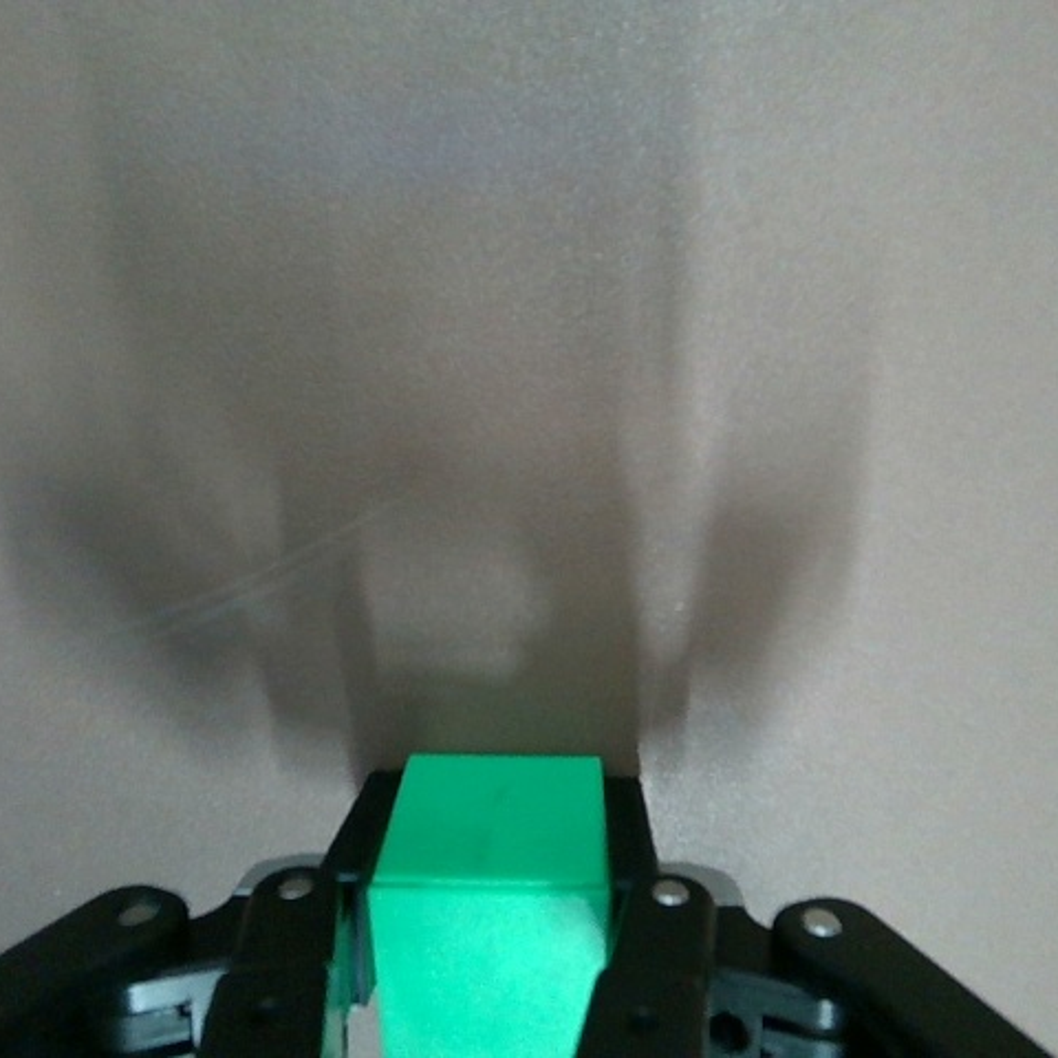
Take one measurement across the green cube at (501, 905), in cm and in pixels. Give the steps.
True span ≈ 3.4 cm
Endpoints: (366, 905), (611, 905)
Span in pixels = 611 − 366 = 245 px
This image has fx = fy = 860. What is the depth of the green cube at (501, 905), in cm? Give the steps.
Distance = focal length × true span ÷ span in pixels = 860 × 3.4 ÷ 245 = 11.9 cm
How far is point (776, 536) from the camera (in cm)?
14.1
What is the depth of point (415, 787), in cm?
14.0
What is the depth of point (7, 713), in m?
0.150
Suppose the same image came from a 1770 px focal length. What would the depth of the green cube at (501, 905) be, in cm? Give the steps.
Distance = focal length × true span ÷ span in pixels = 1770 × 3.4 ÷ 245 = 24.6 cm
